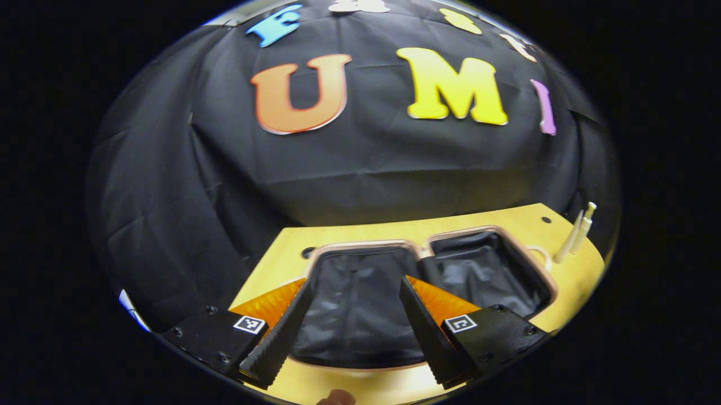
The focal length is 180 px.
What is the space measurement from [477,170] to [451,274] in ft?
1.191

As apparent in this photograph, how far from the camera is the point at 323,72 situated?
346 millimetres

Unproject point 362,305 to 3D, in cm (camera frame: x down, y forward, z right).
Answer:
(16.7, 22.4, 0.4)

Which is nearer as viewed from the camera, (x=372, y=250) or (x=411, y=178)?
(x=372, y=250)

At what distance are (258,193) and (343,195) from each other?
0.873 ft

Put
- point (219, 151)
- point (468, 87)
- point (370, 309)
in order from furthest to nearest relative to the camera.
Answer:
point (219, 151), point (468, 87), point (370, 309)

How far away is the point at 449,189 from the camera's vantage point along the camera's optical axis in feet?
1.586

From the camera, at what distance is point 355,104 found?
1.275 feet

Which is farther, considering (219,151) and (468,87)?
(219,151)

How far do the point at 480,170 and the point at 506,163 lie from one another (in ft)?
0.410

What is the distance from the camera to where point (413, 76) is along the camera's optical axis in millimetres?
347

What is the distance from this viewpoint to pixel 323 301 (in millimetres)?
225

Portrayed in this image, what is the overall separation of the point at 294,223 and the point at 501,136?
2.445 ft

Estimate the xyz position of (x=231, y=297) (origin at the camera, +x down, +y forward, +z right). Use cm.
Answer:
(40.7, 46.2, -49.3)

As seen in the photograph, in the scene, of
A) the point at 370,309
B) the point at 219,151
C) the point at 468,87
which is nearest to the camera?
the point at 370,309

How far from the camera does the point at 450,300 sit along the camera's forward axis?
0.090 metres

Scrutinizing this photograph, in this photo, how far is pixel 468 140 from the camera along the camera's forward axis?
415mm

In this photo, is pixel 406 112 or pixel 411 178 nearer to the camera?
pixel 406 112

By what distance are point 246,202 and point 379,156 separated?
439mm

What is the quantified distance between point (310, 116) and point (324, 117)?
0.040 metres

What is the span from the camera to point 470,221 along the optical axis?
0.488 meters

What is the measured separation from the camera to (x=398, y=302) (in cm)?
22.6

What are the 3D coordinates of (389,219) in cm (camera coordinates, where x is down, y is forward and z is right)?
(5.1, 53.0, 9.0)
